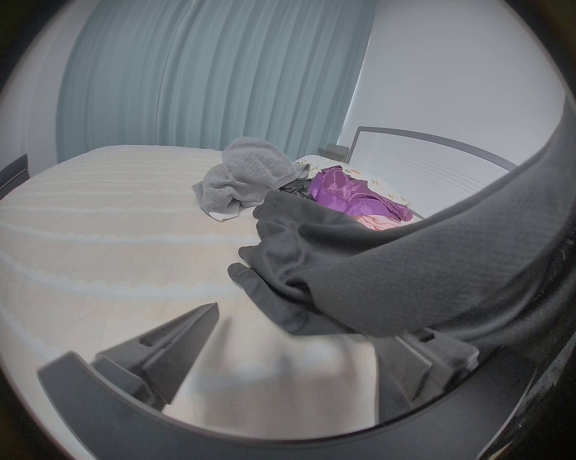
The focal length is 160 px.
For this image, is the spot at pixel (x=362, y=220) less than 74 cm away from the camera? yes
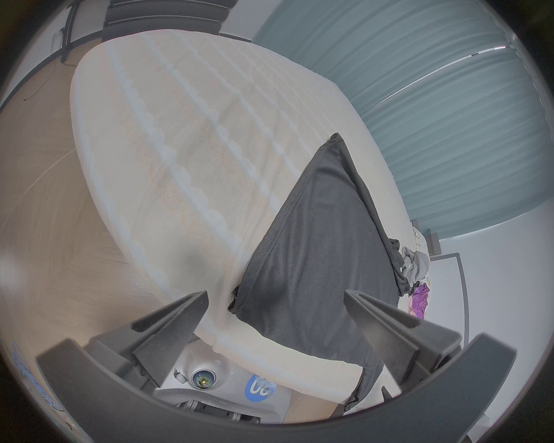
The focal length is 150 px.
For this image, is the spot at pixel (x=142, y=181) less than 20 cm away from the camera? yes
